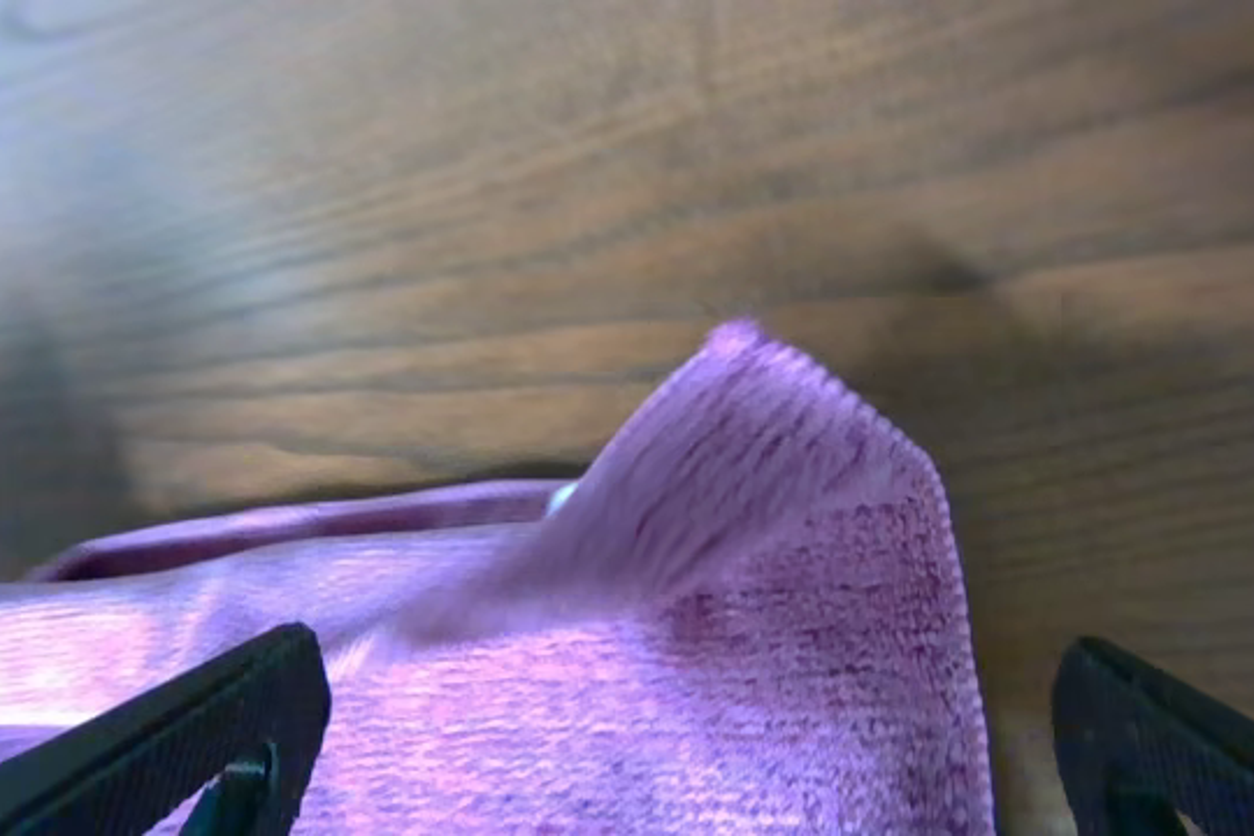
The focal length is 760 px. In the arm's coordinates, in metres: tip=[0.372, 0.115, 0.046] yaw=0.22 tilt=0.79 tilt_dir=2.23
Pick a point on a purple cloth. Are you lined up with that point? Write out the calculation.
Purple cloth: pixel (760, 707)
Going straight down, the gripper lands at: (779, 672)
Error right in the image ≈ -0.004 m
Error up in the image ≈ -0.006 m
Image right, in the arm's axes = (cos(yaw), sin(yaw)) = (cos(0.22), sin(0.22)) = (0.976, 0.218)
Image up, in the arm's axes = (-sin(yaw), cos(yaw)) = (-0.218, 0.976)
Move = error right · image right + error up · image up = -0.004 · (0.976, 0.218) + (-0.006) · (-0.218, 0.976) = (-0.003, -0.007) m
Target = tip + move = (0.372, 0.115) + (-0.003, -0.007) = (0.369, 0.108) m
Length of the move = √((-0.003)² + (-0.007)²) = 0.008 m
Lined up (within 0.02 m)? 0.008 < 0.02, so yes
